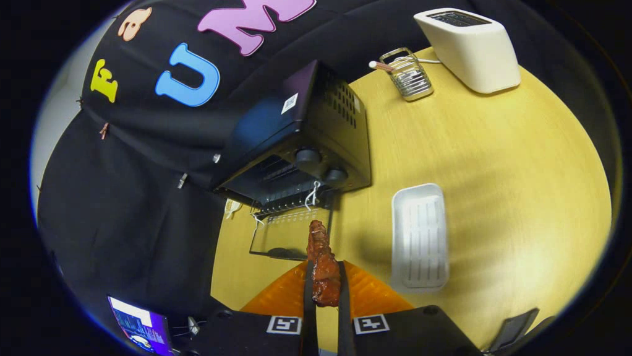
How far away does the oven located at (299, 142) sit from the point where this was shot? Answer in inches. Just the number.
10.3
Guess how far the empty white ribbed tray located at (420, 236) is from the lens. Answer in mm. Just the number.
224
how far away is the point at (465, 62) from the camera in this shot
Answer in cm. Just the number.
21.3
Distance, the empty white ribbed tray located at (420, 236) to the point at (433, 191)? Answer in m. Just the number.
0.069
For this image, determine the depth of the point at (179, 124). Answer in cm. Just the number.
81.1
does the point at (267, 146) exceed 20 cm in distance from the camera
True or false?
True
